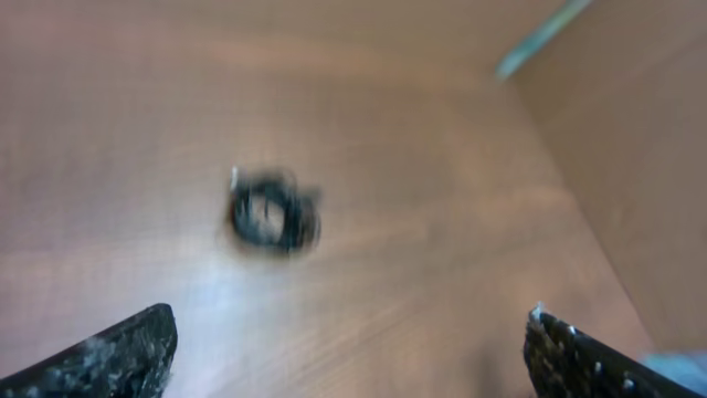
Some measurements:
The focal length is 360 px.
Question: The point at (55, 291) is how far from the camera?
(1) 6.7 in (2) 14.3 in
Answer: (2)

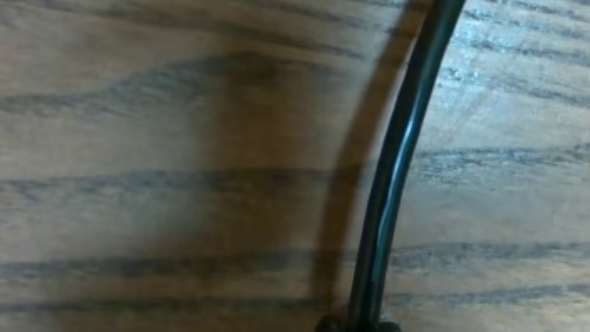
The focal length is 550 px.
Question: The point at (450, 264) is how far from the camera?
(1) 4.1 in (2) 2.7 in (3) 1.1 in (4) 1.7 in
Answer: (1)

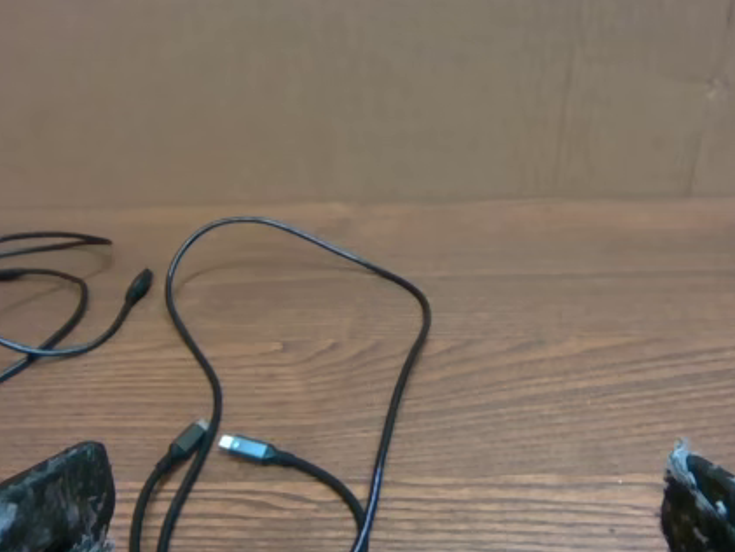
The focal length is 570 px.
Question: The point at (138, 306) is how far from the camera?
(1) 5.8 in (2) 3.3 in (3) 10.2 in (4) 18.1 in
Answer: (4)

